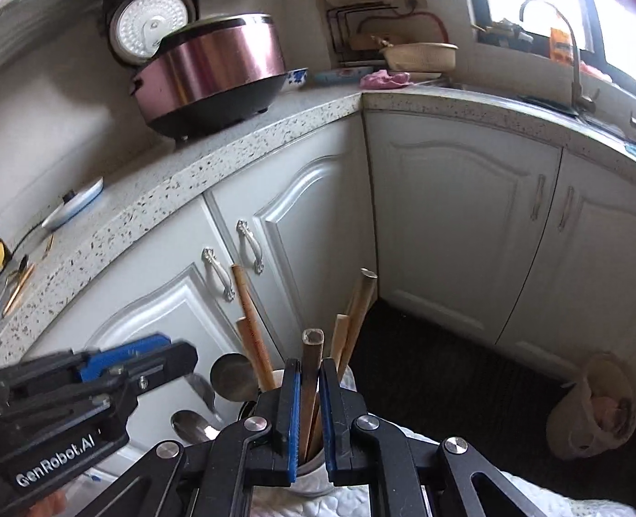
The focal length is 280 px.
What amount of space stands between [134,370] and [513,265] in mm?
755

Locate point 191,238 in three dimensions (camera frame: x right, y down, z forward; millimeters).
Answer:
(-174, -32, 366)

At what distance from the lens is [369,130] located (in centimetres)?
63.5

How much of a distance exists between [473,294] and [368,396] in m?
0.441

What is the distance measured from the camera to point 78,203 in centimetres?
35.7

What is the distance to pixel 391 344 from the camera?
2.987 ft

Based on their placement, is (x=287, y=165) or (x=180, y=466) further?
(x=287, y=165)

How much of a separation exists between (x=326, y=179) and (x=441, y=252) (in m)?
0.380

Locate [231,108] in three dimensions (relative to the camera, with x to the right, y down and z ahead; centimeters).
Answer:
(-14.3, -26.5, 42.9)

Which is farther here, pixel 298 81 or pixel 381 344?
pixel 381 344

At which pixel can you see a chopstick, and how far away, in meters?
(313, 361), 0.107 meters

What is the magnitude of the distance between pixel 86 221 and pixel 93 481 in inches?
16.76

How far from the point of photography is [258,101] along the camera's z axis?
456 mm

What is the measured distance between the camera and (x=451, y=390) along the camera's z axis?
74.5 cm

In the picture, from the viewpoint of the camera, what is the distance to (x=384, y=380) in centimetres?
81.6

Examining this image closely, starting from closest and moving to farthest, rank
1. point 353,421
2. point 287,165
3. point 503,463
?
point 353,421, point 287,165, point 503,463

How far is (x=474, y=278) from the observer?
2.297 feet

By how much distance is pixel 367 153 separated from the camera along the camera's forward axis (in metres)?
0.682
